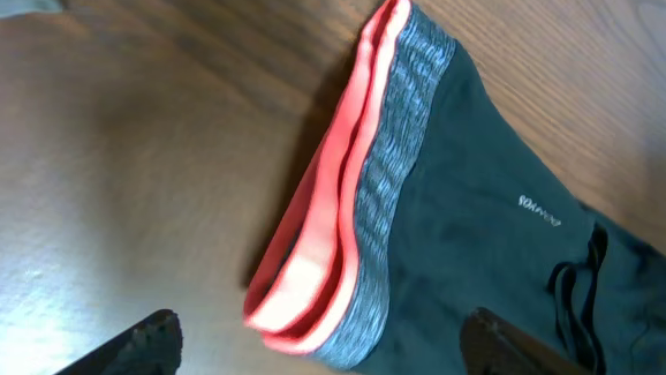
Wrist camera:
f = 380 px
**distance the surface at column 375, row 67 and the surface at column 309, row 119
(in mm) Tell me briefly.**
Straight line: 45 millimetres.

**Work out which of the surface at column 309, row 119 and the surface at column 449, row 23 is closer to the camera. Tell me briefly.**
The surface at column 309, row 119.

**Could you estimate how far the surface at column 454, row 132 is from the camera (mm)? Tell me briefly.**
About 247 millimetres from the camera.

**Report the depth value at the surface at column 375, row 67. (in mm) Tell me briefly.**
Close to 201 millimetres.

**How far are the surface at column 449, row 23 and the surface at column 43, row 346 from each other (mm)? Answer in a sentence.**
It's about 288 millimetres.

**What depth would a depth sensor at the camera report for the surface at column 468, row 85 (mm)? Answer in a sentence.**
That's 238 millimetres.

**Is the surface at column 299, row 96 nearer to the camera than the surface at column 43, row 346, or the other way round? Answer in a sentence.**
The nearer one is the surface at column 43, row 346.

